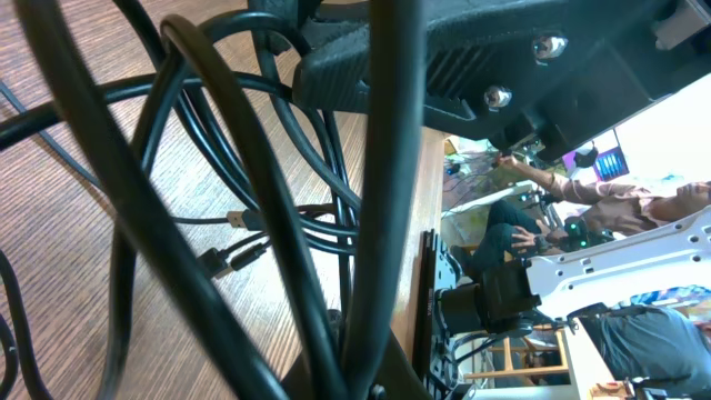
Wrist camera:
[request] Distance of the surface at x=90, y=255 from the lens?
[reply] 0.218 meters
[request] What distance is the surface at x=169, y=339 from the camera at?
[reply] 0.239 meters
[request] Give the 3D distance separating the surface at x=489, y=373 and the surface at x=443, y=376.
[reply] 2.209 meters
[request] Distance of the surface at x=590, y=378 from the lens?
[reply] 1.460 meters
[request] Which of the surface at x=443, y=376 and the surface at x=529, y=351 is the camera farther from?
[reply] The surface at x=529, y=351
